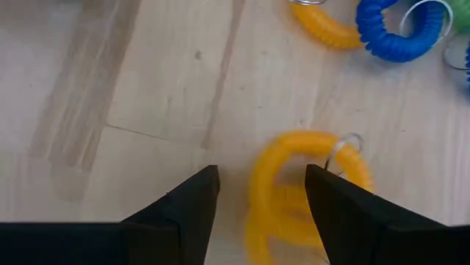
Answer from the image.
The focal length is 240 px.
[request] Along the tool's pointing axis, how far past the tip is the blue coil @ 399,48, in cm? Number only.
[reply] 1.7
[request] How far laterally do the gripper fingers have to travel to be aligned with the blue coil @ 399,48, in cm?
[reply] 6.3 to the right
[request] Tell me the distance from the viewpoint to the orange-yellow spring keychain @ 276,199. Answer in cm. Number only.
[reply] 10.6
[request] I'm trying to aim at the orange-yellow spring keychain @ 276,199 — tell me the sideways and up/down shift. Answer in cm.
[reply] 0.8 to the right, 0.9 down
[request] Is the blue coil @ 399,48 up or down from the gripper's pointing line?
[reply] up
